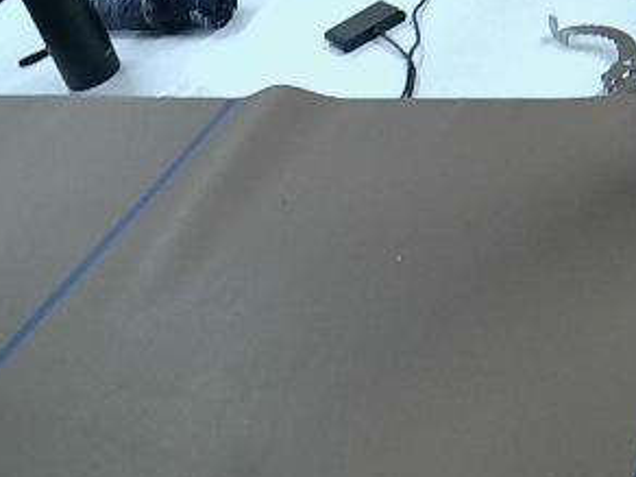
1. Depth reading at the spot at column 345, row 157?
Roughly 26.5 in.
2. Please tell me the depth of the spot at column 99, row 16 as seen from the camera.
Roughly 45.4 in.
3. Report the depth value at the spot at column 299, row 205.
Roughly 25.5 in.
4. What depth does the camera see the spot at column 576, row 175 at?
Roughly 22.8 in.
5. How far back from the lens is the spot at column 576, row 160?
Roughly 23.3 in.
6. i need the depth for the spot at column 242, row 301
Roughly 23.2 in.
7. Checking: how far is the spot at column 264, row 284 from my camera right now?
Roughly 23.5 in.
